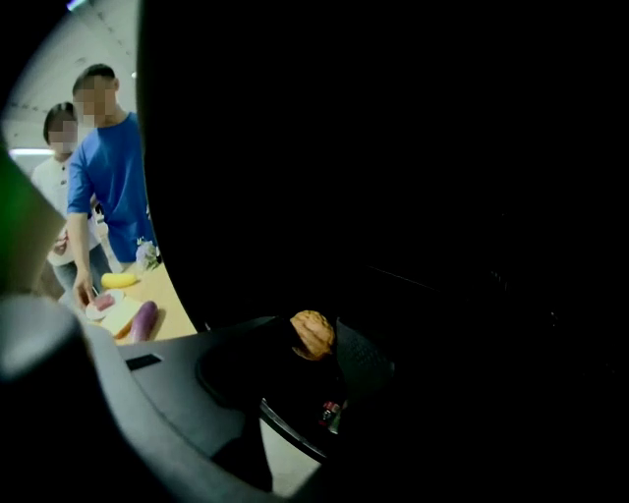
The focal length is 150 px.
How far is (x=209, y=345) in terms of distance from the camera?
0.047 meters

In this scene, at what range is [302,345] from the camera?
0.093 metres

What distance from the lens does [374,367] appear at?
2.07 inches

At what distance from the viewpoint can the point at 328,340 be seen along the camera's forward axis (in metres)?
0.092

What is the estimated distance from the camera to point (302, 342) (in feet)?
0.306

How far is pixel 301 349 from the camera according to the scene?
0.303ft

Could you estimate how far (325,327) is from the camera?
95 millimetres

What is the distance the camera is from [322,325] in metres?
0.095
